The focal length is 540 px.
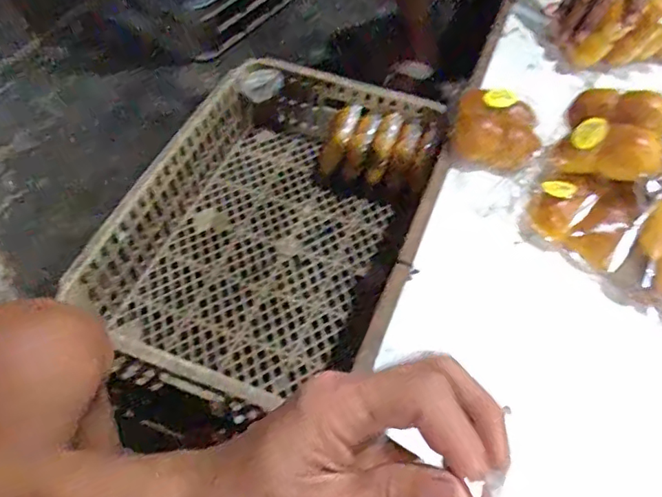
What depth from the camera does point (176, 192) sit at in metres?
0.874

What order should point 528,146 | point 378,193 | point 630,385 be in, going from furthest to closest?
point 378,193 > point 528,146 > point 630,385

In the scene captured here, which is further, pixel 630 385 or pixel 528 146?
pixel 528 146

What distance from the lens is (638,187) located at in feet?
1.800

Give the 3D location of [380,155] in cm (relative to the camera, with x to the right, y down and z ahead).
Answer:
(8.5, -15.7, 91.0)

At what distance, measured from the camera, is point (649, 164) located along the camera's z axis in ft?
1.795

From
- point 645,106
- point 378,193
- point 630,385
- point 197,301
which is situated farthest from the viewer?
point 378,193

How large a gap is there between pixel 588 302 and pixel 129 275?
643mm

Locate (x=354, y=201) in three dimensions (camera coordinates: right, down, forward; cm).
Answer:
(4.1, -8.4, 94.8)

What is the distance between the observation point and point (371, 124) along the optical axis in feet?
2.977

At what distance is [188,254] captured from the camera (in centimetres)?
87.9

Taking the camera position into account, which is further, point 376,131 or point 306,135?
point 306,135

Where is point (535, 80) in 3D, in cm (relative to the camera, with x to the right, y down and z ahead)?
(28.8, -23.7, 75.4)

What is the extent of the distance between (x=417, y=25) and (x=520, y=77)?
0.513m

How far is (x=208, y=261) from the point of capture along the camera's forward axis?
878 millimetres

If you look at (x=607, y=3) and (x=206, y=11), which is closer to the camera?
(x=607, y=3)

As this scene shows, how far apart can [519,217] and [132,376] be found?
54.0 cm

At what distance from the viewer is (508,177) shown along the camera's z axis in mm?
622

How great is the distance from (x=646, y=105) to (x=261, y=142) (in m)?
0.660

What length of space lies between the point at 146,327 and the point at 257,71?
18.92 inches

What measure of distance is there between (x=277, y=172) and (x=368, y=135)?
0.185 m

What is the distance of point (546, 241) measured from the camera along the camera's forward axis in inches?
22.06

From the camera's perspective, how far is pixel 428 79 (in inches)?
44.34
